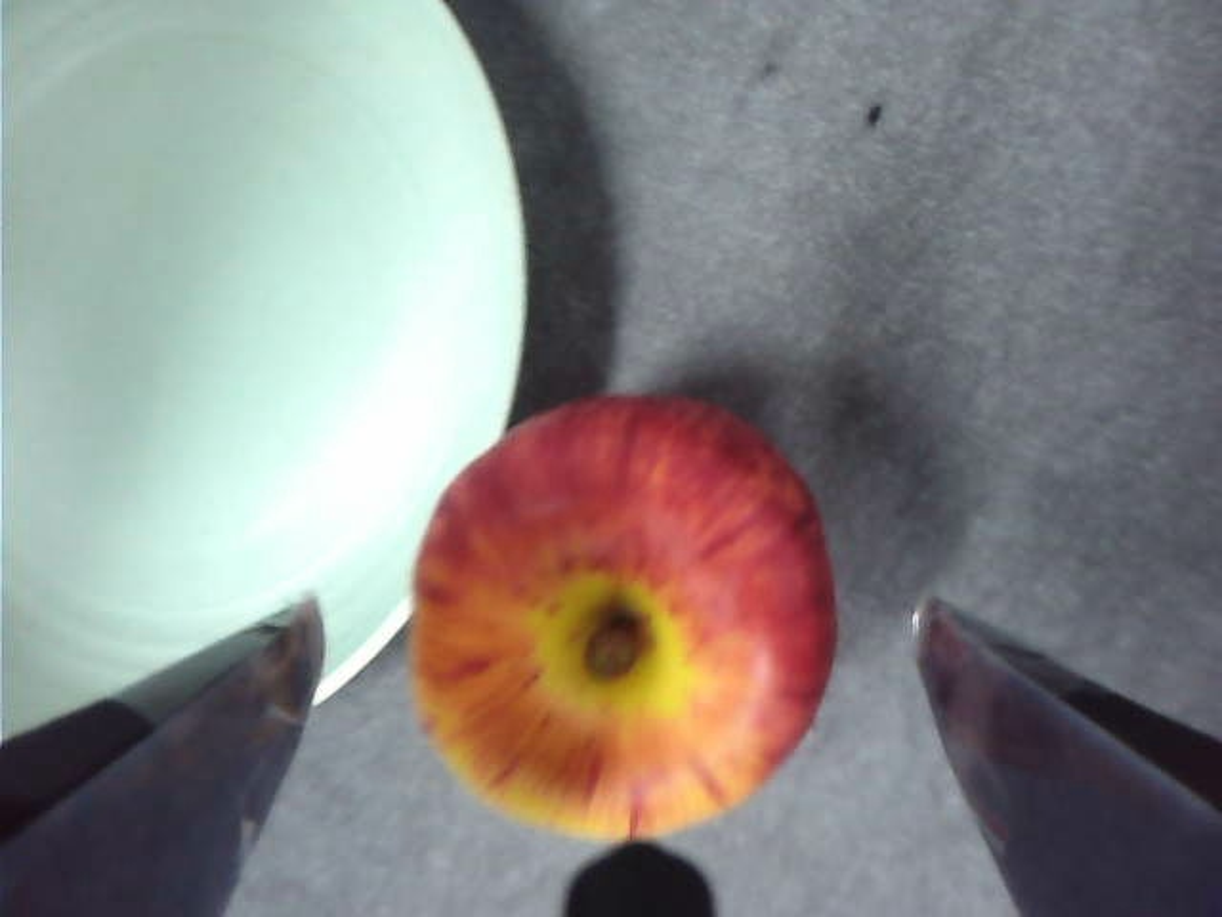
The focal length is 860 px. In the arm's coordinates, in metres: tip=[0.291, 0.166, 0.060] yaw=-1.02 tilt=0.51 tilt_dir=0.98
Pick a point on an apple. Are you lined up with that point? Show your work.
Apple: at (625, 616)
Going straight down, the gripper lands at: (625, 621)
Offset right in the picture ≈ 0.002 m
Offset up in the picture ≈ 0.002 m
Picture right, in the arm's axes = (cos(yaw), sin(yaw)) = (cos(-1.02), sin(-1.02)) = (0.523, -0.852)
Picture up, in the arm's axes = (-sin(yaw), cos(yaw)) = (0.852, 0.523)
Move = offset right · picture right + offset up · picture up = 0.002 · (0.523, -0.852) + 0.002 · (0.852, 0.523) = (0.003, -0.001) m
Goal = tip + move = (0.291, 0.166) + (0.003, -0.001) = (0.294, 0.165) m
Length of the move = √(0.003² + (-0.001)²) = 0.003 m
Lined up (within 0.02 m)? 0.003 < 0.02, so yes
